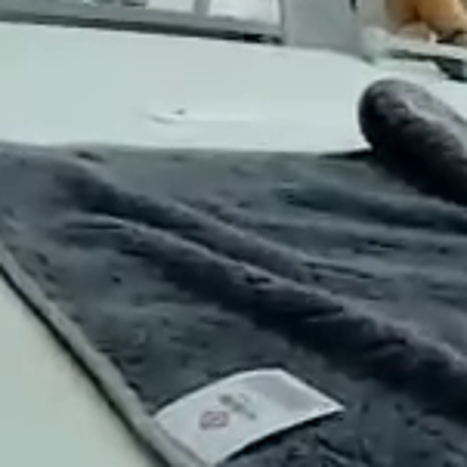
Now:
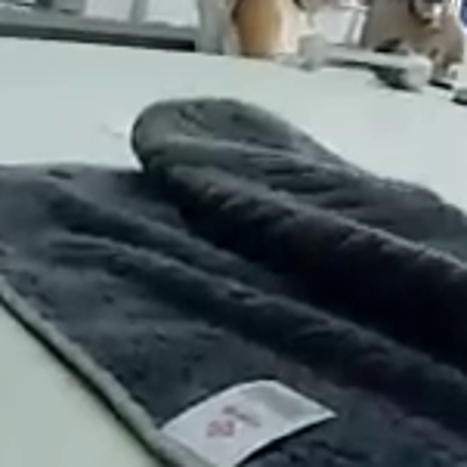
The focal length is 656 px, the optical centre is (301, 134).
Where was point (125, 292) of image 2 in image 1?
[136, 273]
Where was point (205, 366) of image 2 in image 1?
[212, 353]
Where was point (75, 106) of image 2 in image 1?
[113, 90]
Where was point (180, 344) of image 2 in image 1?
[185, 329]
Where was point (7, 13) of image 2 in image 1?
[70, 5]
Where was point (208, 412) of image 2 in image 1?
[204, 401]
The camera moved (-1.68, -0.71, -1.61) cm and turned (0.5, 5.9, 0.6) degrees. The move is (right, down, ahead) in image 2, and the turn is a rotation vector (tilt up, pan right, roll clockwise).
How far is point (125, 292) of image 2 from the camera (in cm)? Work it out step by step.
Same point in image 1: (136, 273)
Lens distortion: too large to triangulate
Depth ≈ 26.0 cm
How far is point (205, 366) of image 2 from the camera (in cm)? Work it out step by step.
Same point in image 1: (212, 353)
Lens distortion: too large to triangulate
Depth ≈ 22.0 cm
